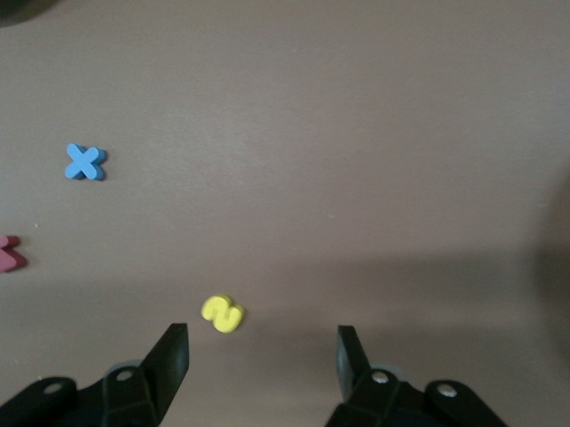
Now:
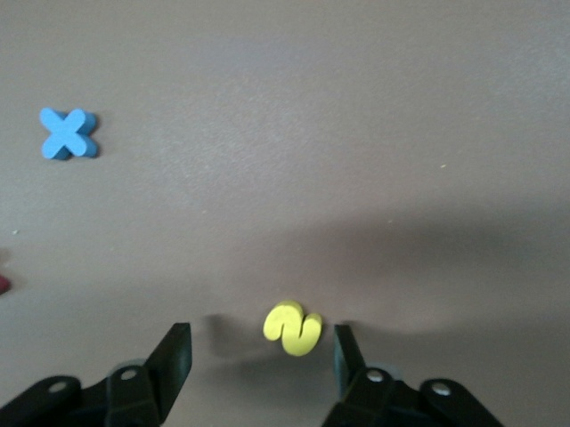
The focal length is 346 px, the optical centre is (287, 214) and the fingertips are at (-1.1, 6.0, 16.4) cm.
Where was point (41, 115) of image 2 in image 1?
[68, 148]
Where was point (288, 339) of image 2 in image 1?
[218, 320]
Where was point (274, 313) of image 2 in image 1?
[210, 301]
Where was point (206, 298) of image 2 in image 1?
[166, 287]
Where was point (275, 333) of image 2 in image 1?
[209, 315]
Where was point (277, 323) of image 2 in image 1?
[211, 308]
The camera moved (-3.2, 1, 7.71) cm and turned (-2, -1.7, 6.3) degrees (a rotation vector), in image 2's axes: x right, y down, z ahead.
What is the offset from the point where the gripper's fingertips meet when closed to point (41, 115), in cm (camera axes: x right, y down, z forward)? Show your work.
Match in image 1: (68, 148)
Lens distortion: small
Corrected for the turn = (68, 148) rotated by (2, 1.7, -6.3) degrees = (74, 160)
Shift in y = 160 - 115 = 45 px
Pixels from centre = 160 - 214 = -54 px
Depth = (focal length × move down - pixels from centre × move ahead) / shift = (346 × 1 - (-54) × 7.71) / 45 = (346 - (-416.34)) / 45 = 762.34 / 45 = 16.9 cm
Right of the camera ≈ -12.2 cm
Down from the camera ≈ -5.0 cm
From the fingertips = (right, down, depth) - fingertips = (-12.2, -5.0, 16.9) - (-1.1, 6.0, 16.4) = (-11.1, -11.0, 0.5) cm
Between the fingers? no
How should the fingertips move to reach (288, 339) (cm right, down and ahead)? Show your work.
Match in image 1: (218, 320)
Lens distortion: small
Corrected for the turn = (218, 320) rotated by (2, 1.7, -6.3) degrees = (240, 313)
Shift in x = 240 - 288 = -48 px
Pixels from centre = 240 - 287 = -47 px
Depth = (focal length × move right - pixels from centre × move ahead) / shift = (346 × (-3.2) - (-47) × 7.71) / (-48) = (-1107.2 - (-362.37)) / (-48) = -744.83 / (-48) = 15.5 cm
Right of the camera = (x - centre x) × depth / focal length = (288 - 287) × 15.5 / 346 = 0.0 cm
Down from the camera = (y - centre y) × depth / focal length = (339 - 214) × 15.5 / 346 = 5.6 cm
From the fingertips = (right, down, depth) - fingertips = (0.0, 5.6, 15.5) - (-1.1, 6.0, 16.4) = (1.1, -0.4, -0.9) cm
Between the fingers? yes
